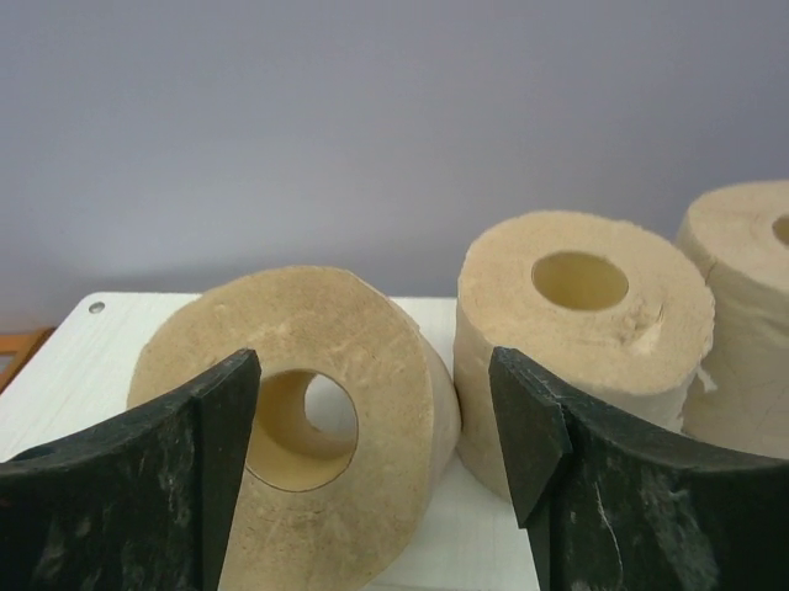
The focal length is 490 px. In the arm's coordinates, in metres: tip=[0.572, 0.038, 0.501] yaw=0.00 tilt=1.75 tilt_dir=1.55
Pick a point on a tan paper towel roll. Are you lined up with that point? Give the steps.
Tan paper towel roll: at (596, 296)
Going straight down, the gripper lands at: (401, 547)
Offset right in the image: about 0.100 m
Offset up in the image: about 0.072 m
Image right, in the arm's axes = (cos(yaw), sin(yaw)) = (cos(0.00), sin(0.00)) = (1.000, 0.000)
Image up, in the arm's axes = (-sin(yaw), cos(yaw)) = (0.000, 1.000)
Move = offset right * image right + offset up * image up = 0.100 * (1.000, 0.000) + 0.072 * (0.000, 1.000) = (0.100, 0.072) m
Goal = tip + move = (0.572, 0.038) + (0.100, 0.072) = (0.672, 0.110) m
Distance to move = sqrt(0.100^2 + 0.072^2) = 0.123 m
Lined up (within 0.02 m)? 0.123 >= 0.02, so no
